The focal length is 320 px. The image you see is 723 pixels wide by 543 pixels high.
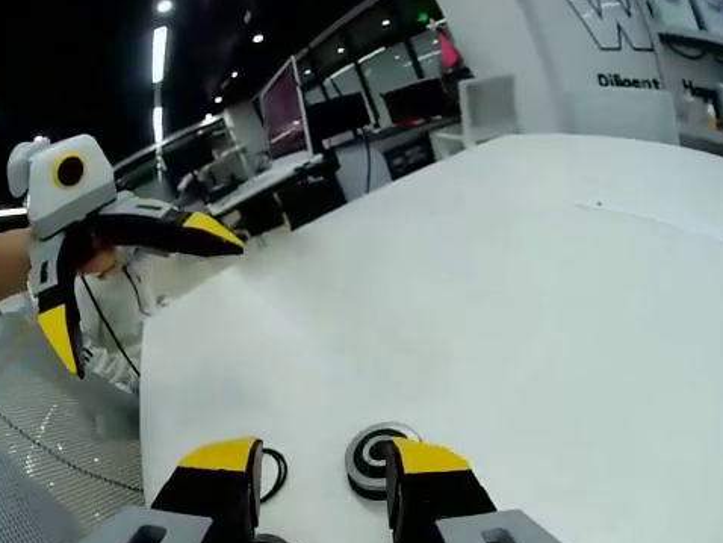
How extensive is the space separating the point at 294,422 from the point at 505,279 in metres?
0.219

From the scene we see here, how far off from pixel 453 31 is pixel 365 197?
206.5cm

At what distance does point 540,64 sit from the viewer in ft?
4.839

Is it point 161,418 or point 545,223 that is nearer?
point 161,418

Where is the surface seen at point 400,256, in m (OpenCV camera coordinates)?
(0.046, -0.018, 0.382)

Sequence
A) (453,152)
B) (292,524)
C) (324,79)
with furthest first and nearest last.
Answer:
(324,79) → (453,152) → (292,524)

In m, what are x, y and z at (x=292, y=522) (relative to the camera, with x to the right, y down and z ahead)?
(-0.033, 0.137, 0.132)

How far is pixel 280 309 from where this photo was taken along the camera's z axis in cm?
35.3

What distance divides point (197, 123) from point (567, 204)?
210.94 inches

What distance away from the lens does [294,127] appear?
0.665m

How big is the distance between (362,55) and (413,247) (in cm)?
399.8

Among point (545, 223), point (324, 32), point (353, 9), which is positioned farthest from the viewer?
point (324, 32)

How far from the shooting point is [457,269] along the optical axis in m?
0.316

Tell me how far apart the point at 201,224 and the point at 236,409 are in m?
0.147

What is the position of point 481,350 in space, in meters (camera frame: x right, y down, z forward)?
(0.087, 0.055, 0.213)

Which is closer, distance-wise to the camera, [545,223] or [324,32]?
[545,223]

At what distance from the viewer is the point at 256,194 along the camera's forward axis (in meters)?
0.614

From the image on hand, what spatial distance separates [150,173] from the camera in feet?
12.695

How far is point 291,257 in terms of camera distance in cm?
49.0

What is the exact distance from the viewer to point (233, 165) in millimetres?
3532

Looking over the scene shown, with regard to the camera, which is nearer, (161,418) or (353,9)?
(161,418)

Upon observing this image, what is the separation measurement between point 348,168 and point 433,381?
2033mm

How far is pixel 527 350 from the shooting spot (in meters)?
0.198
